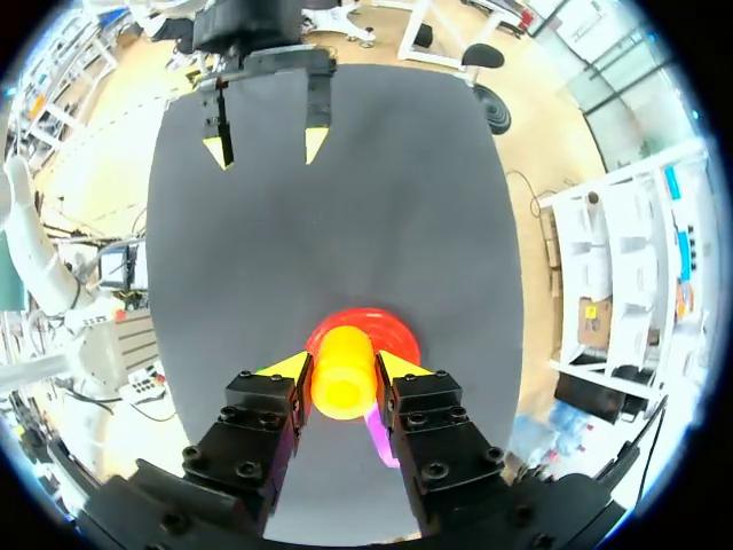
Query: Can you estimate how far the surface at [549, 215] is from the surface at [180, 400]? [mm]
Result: about 1920 mm
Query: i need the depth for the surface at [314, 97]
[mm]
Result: about 169 mm
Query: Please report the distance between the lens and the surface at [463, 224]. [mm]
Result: about 359 mm
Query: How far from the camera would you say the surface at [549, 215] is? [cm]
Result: about 118.3 cm
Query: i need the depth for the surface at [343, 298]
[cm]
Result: about 34.0 cm
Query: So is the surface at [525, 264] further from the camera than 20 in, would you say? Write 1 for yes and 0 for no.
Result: 1
